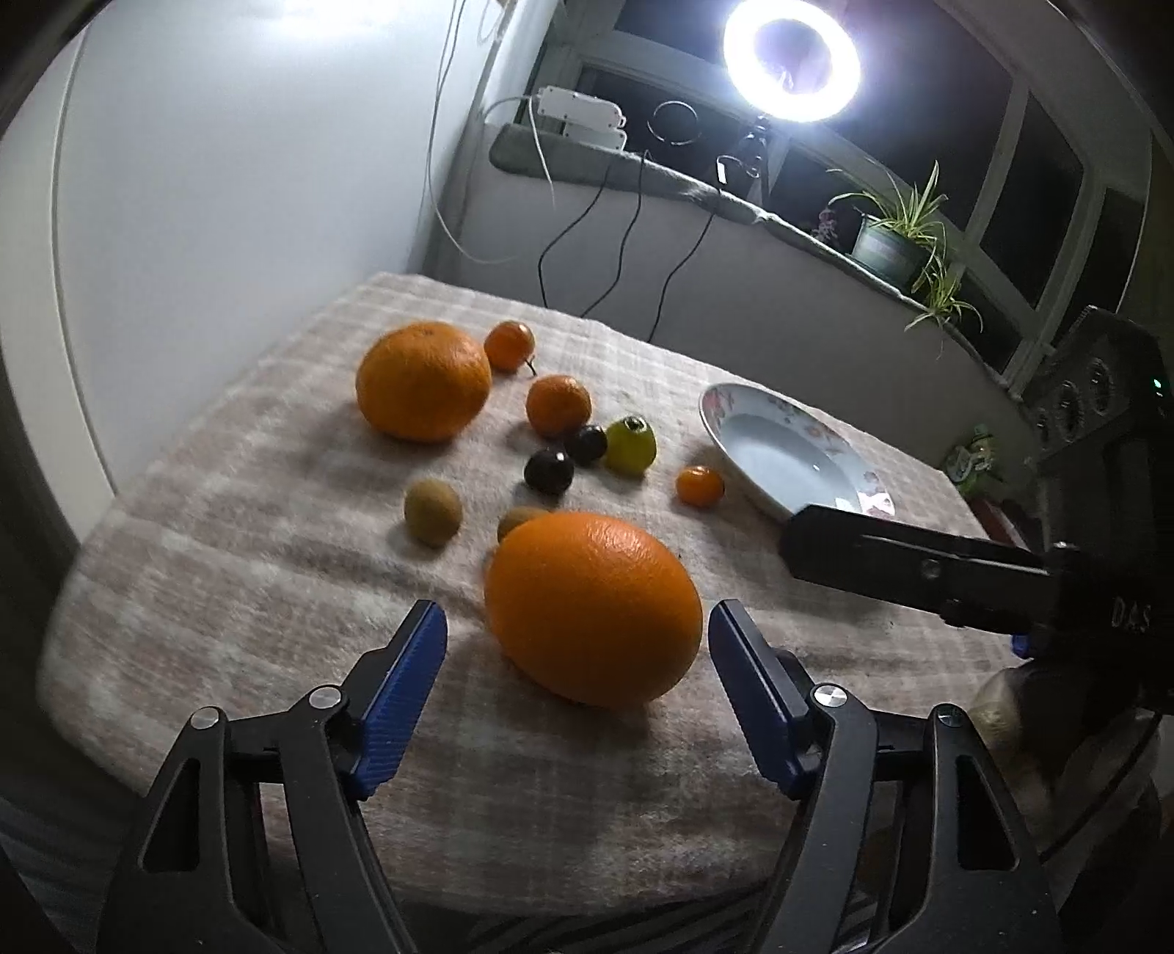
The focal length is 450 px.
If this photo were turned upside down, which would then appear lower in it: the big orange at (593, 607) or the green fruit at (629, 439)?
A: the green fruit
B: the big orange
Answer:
A
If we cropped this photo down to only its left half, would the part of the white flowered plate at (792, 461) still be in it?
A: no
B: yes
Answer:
A
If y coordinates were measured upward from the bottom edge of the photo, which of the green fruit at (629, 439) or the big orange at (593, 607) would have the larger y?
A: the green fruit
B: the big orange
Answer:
A
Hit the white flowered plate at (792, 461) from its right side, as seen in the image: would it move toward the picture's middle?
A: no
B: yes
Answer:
B
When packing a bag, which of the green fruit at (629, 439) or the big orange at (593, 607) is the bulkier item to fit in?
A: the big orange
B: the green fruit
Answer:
A
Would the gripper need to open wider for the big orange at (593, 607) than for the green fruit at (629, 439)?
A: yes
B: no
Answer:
A
